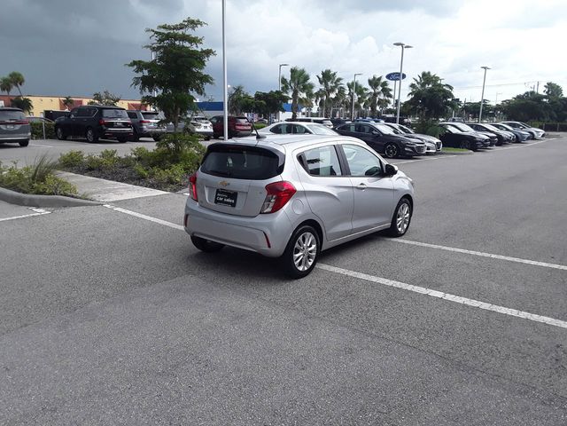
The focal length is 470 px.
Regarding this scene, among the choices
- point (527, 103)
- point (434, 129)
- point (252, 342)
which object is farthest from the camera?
point (527, 103)

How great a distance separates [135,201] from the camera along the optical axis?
31.9 ft

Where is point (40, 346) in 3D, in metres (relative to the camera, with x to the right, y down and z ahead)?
(-1.97, 1.08, 3.84)

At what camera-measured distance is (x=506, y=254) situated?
6664 millimetres

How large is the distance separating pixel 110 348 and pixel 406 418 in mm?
2330

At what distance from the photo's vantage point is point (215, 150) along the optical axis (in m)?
5.86

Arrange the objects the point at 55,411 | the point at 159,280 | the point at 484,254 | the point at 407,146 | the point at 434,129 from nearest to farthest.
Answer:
the point at 55,411 → the point at 159,280 → the point at 484,254 → the point at 407,146 → the point at 434,129

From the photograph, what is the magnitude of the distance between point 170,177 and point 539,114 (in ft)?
263

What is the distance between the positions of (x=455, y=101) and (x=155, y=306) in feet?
101

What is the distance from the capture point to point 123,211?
8836 millimetres

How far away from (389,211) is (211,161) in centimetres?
279

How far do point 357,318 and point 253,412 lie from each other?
5.53ft

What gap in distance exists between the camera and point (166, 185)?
1144cm

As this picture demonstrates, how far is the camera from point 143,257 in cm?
616

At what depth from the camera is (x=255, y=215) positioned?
5207mm

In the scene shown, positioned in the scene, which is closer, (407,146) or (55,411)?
(55,411)

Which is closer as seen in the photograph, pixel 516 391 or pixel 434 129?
pixel 516 391

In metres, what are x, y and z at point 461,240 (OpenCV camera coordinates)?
(2.78, 0.42, 7.40)

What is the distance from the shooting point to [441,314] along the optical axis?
14.9 feet

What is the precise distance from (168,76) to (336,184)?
782 cm

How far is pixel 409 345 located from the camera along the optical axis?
155 inches

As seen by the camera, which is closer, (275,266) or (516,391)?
(516,391)

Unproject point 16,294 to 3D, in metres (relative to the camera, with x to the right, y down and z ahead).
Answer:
(-2.76, 0.84, 4.89)
